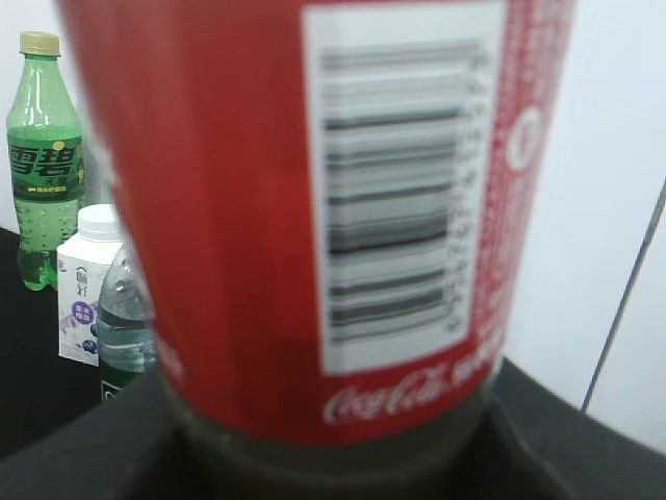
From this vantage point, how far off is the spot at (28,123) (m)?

It's about 0.433 meters away.

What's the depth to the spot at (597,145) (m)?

It's about 0.385 meters away.

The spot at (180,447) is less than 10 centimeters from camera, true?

yes

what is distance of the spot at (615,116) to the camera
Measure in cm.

The spot at (615,116) sits about 37.7 centimeters away.

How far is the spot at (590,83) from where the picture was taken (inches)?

14.7 inches.

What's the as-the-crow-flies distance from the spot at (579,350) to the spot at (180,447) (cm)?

approx 43.8 centimeters

